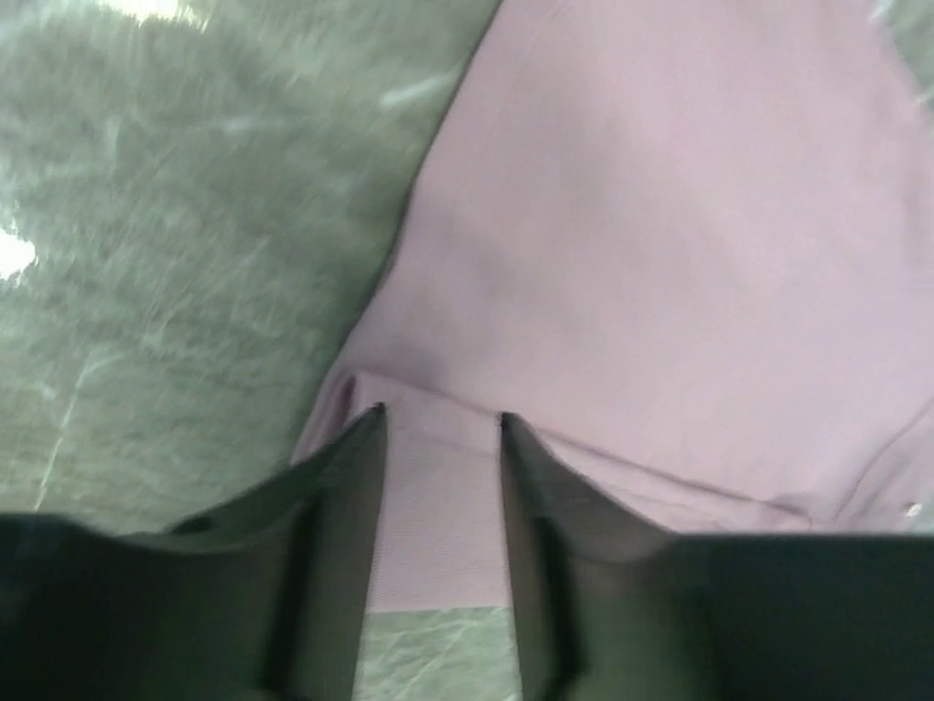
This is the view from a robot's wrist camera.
1. The pink cloth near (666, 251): how far in front of the fingers, along the direction the hand points? Answer in centimetres. Tell me briefly.
About 10.1 cm along the axis.
2. Figure out whether the pink cloth lies left or right of the hand. Tell me briefly.
Right!
